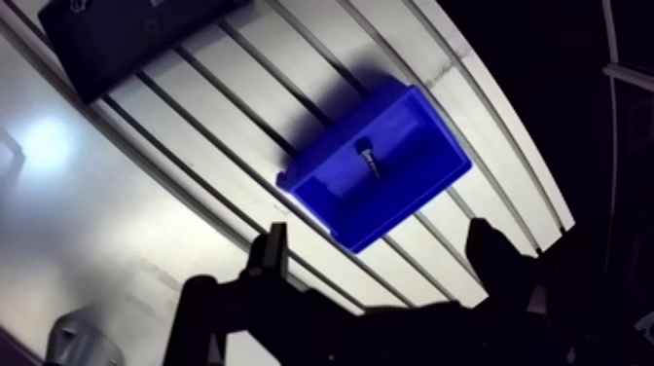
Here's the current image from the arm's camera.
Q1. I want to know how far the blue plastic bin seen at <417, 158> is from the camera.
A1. It's 399 mm away.

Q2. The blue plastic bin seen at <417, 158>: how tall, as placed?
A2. It stands 74 mm high.

